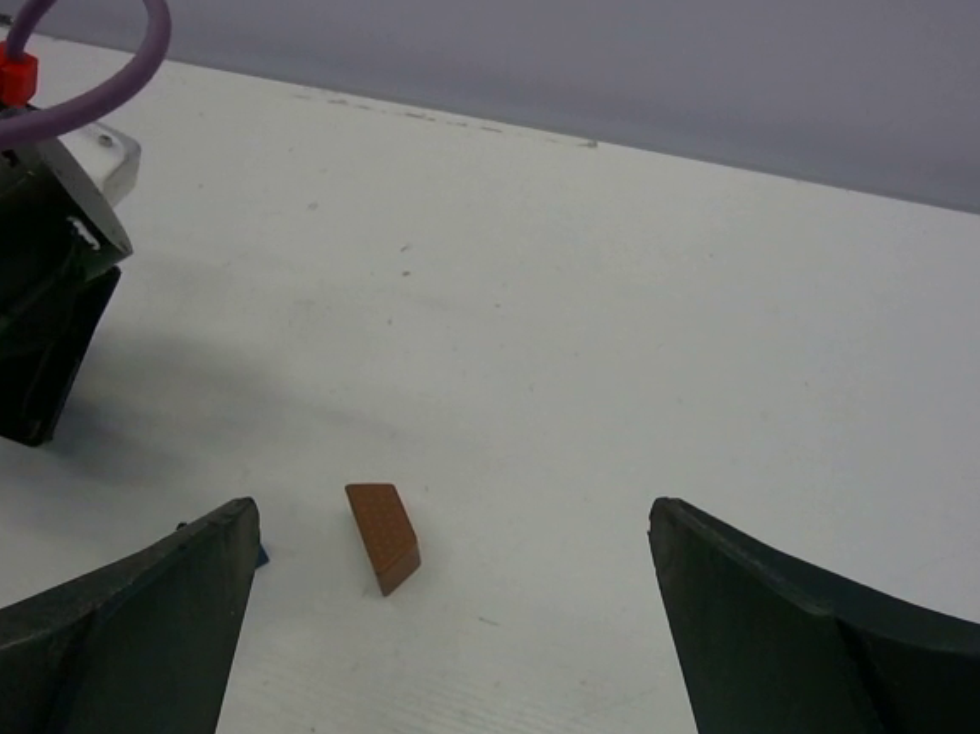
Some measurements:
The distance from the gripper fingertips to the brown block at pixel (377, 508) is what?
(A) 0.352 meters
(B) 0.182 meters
B
